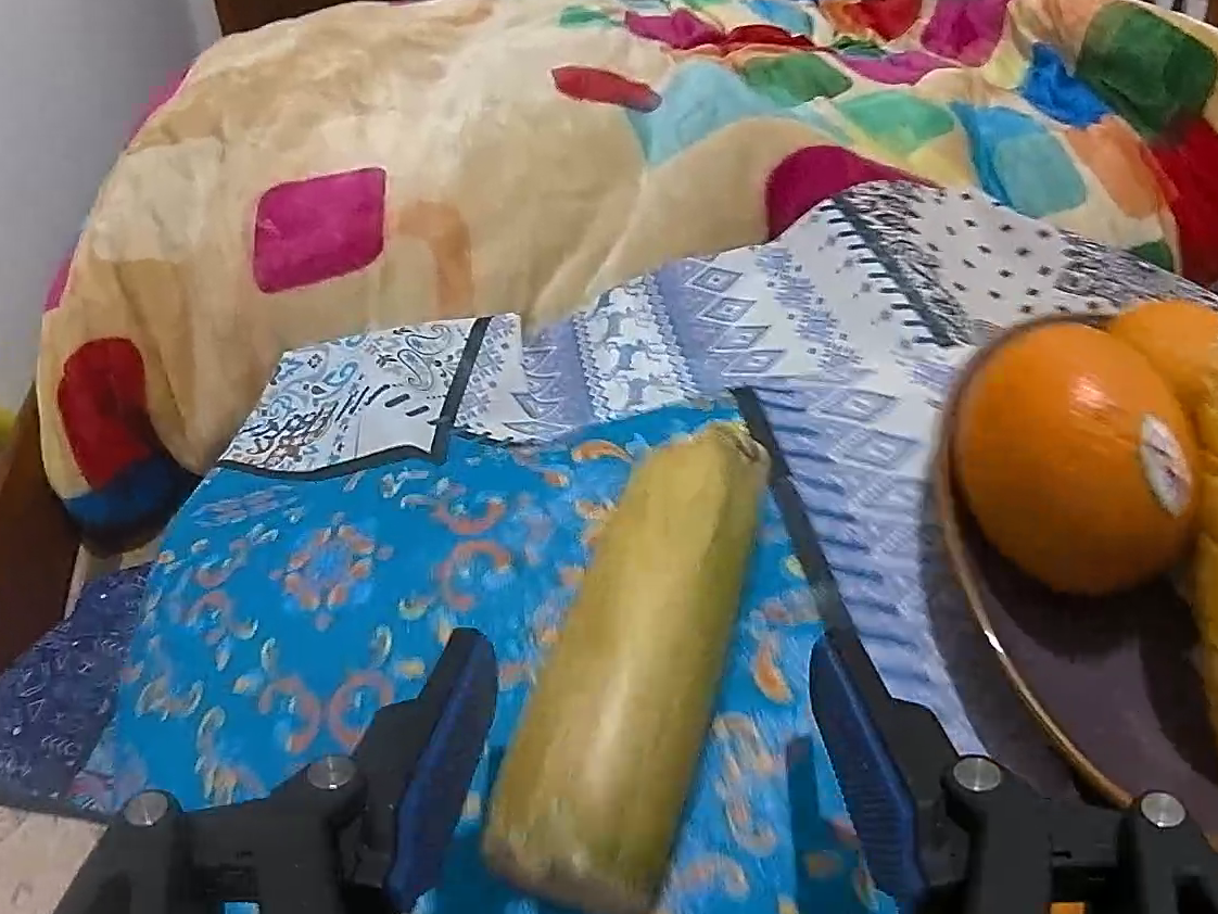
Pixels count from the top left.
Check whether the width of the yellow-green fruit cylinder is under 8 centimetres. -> Yes
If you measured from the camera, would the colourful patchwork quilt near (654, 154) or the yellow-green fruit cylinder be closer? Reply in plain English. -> Comparing the colourful patchwork quilt with the yellow-green fruit cylinder, the nearer to the camera is the yellow-green fruit cylinder.
